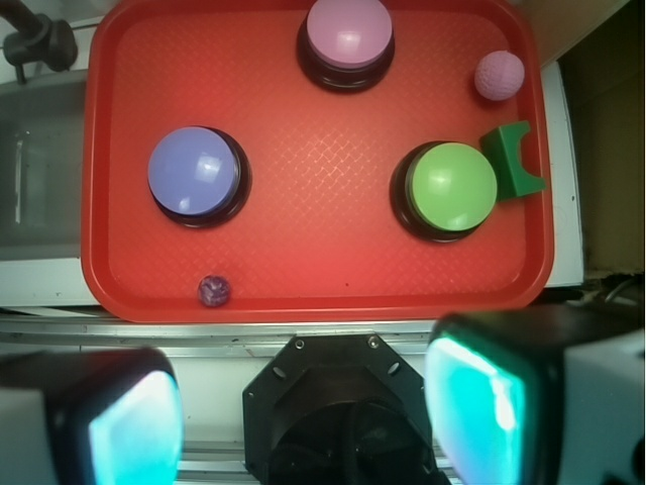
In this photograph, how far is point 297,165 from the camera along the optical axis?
0.291 m

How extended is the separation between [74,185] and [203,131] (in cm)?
14.2

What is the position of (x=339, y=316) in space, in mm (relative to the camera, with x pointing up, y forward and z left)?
(-56, 269, -26)

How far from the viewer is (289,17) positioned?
0.298m

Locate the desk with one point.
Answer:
(304, 331)

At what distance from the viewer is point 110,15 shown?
0.930ft

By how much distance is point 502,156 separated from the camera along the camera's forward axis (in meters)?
0.267

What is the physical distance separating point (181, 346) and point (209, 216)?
11.5cm

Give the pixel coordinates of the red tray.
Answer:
[304, 243]

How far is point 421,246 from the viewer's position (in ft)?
0.943

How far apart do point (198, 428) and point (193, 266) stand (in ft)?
0.466

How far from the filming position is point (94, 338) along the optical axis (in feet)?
0.934

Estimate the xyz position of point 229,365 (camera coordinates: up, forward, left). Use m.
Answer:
(-0.102, 0.285, 0.067)

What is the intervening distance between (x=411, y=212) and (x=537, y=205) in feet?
0.382

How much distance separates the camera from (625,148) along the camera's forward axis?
0.255m

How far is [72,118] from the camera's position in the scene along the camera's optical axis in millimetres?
299
